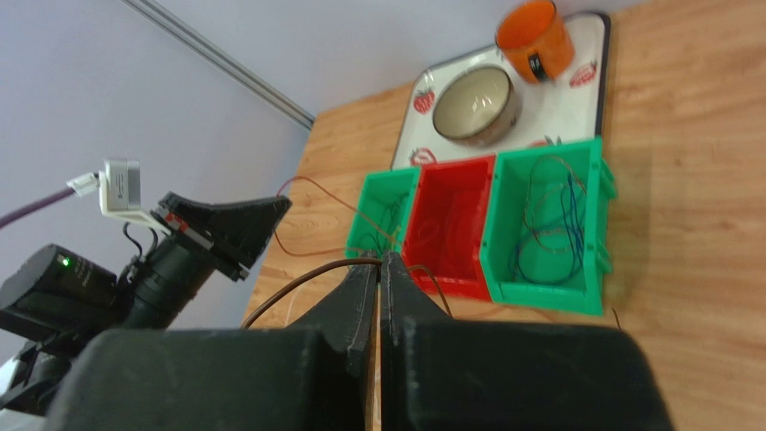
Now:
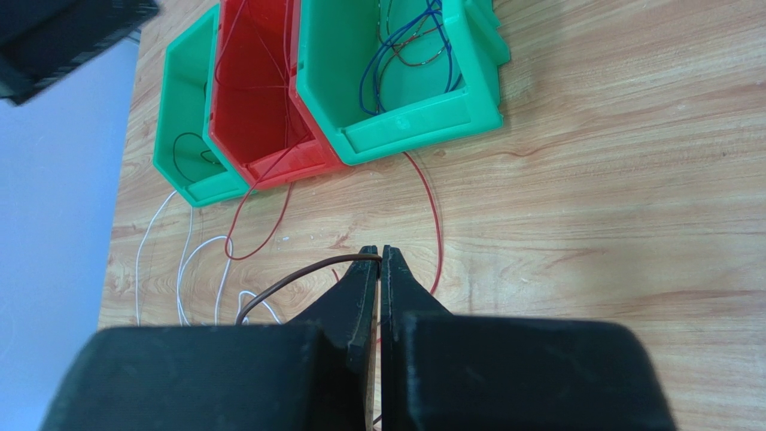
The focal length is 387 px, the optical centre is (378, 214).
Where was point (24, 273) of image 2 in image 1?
hidden
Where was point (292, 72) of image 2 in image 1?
[476, 244]
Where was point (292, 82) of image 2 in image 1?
[475, 251]
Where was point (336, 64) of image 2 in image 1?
[501, 242]
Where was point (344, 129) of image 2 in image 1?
[500, 283]
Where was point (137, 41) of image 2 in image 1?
[308, 128]
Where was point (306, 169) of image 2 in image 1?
[462, 293]
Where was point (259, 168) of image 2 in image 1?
[431, 282]
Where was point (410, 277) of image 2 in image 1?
on the gripper
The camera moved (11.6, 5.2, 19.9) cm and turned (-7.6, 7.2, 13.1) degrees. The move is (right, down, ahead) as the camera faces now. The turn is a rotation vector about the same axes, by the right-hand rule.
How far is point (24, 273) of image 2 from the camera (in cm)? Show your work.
In image 1: hidden, so can't triangulate
Depth by eye ≈ 65.1 cm
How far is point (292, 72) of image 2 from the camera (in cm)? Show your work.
In image 1: (476, 244)
Lens distortion: small
With the camera's turn undone = (476, 244) rotated by (7.6, -7.2, -13.1) degrees = (424, 176)
Shift in x = 424 - 292 = 132 px
Pixels from centre = 424 - 378 = 46 px
Depth = (focal length * move right - pixels from centre * move ahead) / shift = (387 * 11.6 - 46 * 19.9) / 132 = (4489.2 - 915.4) / 132 = 3573.8 / 132 = 27.1 cm
